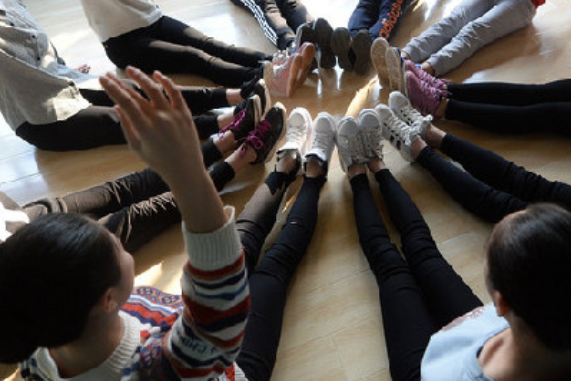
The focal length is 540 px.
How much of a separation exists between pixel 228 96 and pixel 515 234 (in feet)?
5.44

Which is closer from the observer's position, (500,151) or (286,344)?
(286,344)

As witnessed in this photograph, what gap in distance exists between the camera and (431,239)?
4.81ft

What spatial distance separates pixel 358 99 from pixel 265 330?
3.68 ft

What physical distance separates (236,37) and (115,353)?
1976 mm

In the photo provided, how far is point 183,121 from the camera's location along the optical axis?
0.68 metres

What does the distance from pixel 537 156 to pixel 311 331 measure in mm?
999

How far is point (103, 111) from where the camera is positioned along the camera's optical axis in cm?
206

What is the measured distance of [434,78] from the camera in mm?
2062

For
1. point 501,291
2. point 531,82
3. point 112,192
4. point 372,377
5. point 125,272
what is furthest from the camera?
point 531,82

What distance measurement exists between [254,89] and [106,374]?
52.3 inches

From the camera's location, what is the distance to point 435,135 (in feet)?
5.85

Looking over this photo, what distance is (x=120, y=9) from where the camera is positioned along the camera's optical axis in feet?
7.42

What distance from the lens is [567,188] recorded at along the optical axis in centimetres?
146

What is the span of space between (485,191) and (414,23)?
124 cm

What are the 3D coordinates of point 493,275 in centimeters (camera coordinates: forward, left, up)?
(69, -27, -11)

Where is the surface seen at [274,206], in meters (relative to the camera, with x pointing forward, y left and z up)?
(1.64, 0.02, -0.04)

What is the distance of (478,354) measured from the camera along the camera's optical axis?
0.81 meters

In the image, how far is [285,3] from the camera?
2554mm

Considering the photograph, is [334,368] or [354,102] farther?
[354,102]

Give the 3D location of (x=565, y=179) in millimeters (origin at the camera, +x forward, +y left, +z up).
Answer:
(1725, -952, 37)

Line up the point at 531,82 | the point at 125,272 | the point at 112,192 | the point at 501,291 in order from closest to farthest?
1. the point at 501,291
2. the point at 125,272
3. the point at 112,192
4. the point at 531,82

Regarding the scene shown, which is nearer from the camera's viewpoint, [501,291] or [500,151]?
[501,291]
